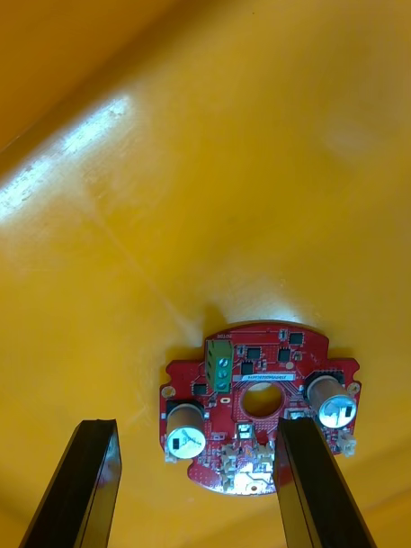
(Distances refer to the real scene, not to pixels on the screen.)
* **spatial distance pixel <246, 27> to pixel <141, 382>:** 6in.
* **dist pixel <49, 370> to pixel <236, 135>:** 5in.
* **line length pixel <273, 74> to pixel <193, 191>:** 2in.
* **pixel <193, 191> depth (from camera):** 5in.
